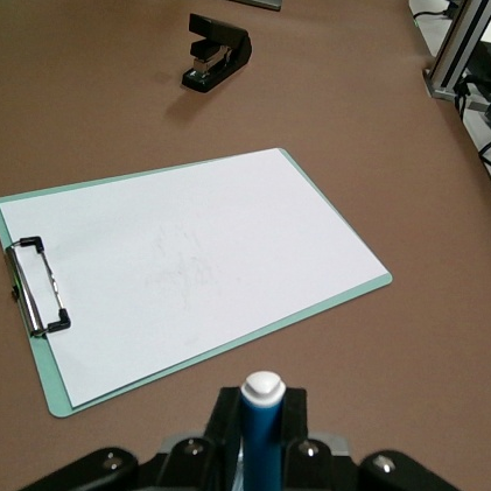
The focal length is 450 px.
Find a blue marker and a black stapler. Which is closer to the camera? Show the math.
Blue marker: pixel (264, 388), depth: about 15.1 cm
Black stapler: pixel (219, 54), depth: about 61.0 cm
Compare the depths: 15.1 < 61.0
Answer: blue marker
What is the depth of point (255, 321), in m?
0.376
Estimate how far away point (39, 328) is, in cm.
32.2
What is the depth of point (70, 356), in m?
0.319
